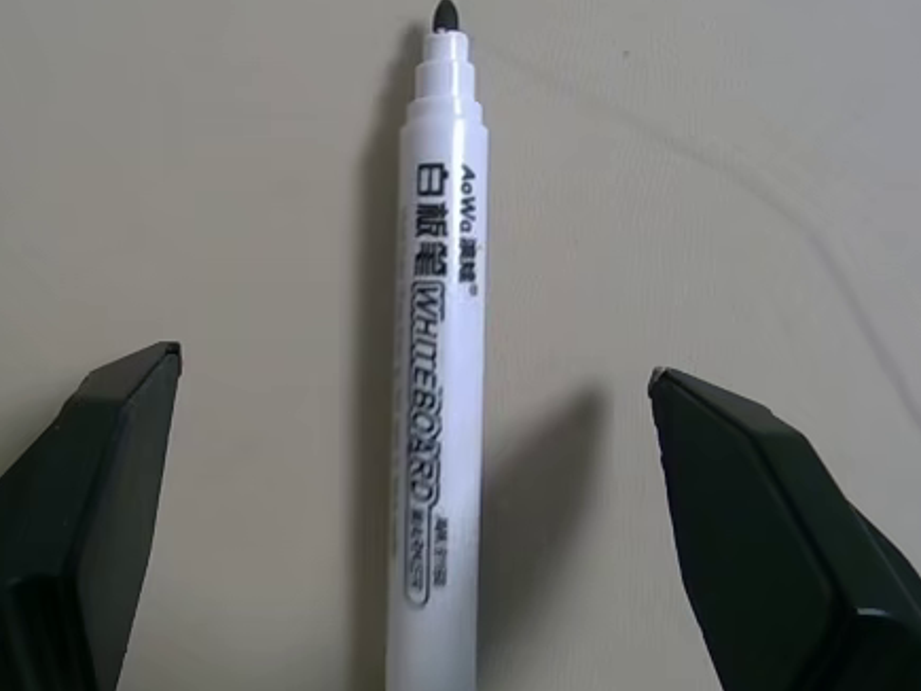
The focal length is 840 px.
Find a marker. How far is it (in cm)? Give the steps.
Pixel: (432, 422)
Endpoints: (397, 361), (484, 363)
Apparent span = sqrt((484 - 397)^2 + (363 - 361)^2) = 87 px
Real span ≈ 1.3 cm
Depth = focal length * real span / apparent span = 840 * 1.3 / 87 = 12.6 cm
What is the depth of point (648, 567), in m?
0.143
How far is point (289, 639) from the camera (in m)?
0.145
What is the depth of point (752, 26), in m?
0.140
